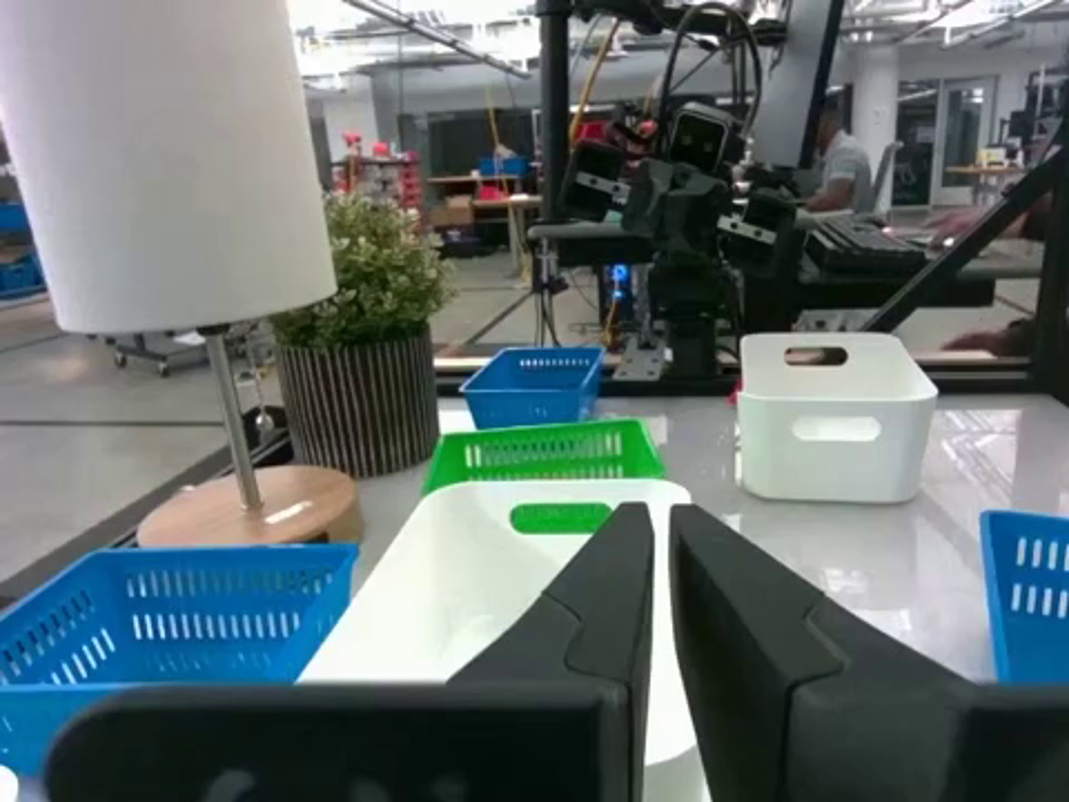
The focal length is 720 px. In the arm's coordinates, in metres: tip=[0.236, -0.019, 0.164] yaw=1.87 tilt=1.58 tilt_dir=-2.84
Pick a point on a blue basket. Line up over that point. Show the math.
Blue basket: at (150, 615)
Spot straight below the gripper: below the picture
Offset right in the picture ≈ -0.271 m
Offset up in the picture ≈ 0.243 m
Picture right, in the arm's axes = (cos(yaw), sin(yaw)) = (cos(1.87), sin(1.87)) = (-0.295, 0.956)
Picture up, in the arm's axes = (-sin(yaw), cos(yaw)) = (-0.956, -0.295)
Move = offset right × picture right + offset up × picture up = -0.271 × (-0.295, 0.956) + 0.243 × (-0.956, -0.295) = (-0.152, -0.331) m
Goal = tip + move = (0.236, -0.019) + (-0.152, -0.331) = (0.084, -0.350) m
Length of the move = √((-0.152)² + (-0.331)²) = 0.364 m
Lined up before the move (within 0.02 m)? 0.364 ≥ 0.02, so no
